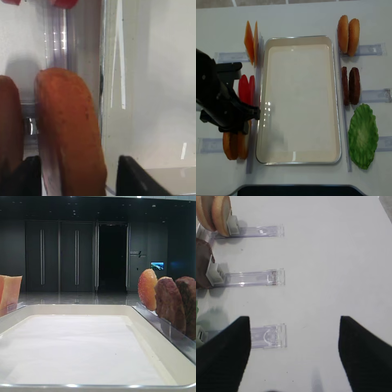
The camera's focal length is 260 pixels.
Input: Tell me the sideways offset of the tray at <150, 118> relative to the end effector. In inches, please. A rough figure will do.
Output: 2 in right.
Input: if the hand moves 2 in straight ahead, does it still fall short of the tray at <150, 118>
Output: Yes.
